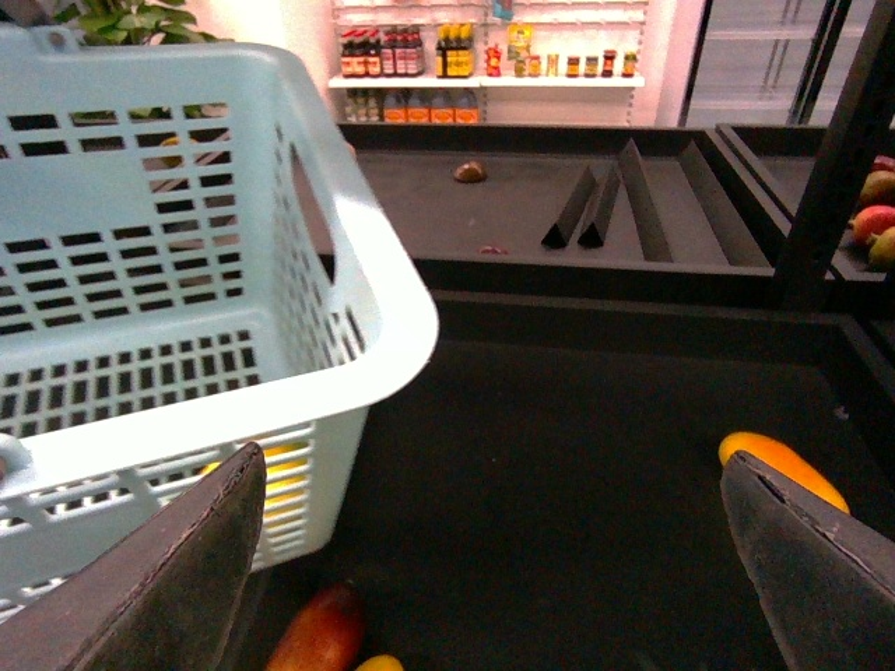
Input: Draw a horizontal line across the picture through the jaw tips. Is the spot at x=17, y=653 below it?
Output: yes
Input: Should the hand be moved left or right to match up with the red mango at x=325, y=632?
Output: left
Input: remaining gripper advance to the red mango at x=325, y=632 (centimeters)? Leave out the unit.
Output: 18.1
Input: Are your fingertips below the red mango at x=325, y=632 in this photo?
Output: no
